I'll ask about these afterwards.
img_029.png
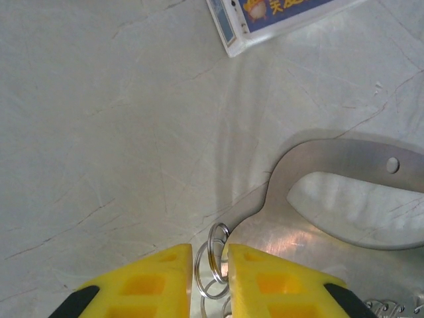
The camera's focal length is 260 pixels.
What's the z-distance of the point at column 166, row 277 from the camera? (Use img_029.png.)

around 7.0cm

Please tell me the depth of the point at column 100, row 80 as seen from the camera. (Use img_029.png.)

around 9.5cm

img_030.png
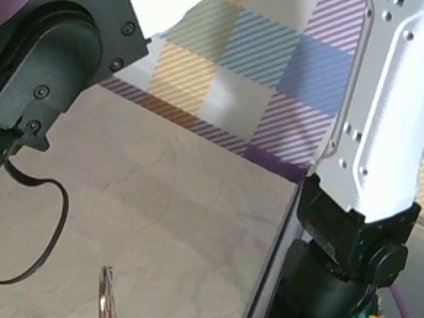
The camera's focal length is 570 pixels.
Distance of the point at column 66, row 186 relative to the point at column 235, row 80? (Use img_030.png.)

around 35.0cm

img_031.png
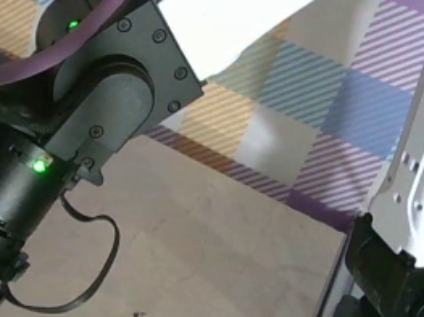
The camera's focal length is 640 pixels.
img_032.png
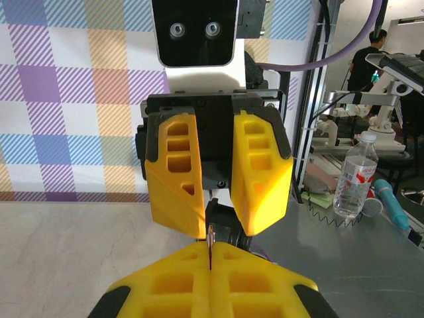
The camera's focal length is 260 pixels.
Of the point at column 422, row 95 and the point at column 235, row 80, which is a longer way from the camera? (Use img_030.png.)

the point at column 235, row 80

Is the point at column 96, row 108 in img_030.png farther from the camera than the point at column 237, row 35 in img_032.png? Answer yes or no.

yes

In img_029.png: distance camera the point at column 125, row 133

around 9.9cm

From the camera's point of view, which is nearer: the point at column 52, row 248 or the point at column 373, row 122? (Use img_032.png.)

the point at column 52, row 248

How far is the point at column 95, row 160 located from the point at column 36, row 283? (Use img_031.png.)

around 24.9cm

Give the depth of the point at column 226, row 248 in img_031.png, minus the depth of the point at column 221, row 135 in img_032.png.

48.1cm

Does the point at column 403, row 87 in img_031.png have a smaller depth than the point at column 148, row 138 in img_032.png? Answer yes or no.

no

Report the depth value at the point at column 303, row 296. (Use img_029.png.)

around 6.0cm

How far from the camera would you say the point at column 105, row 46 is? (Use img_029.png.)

around 9.4cm

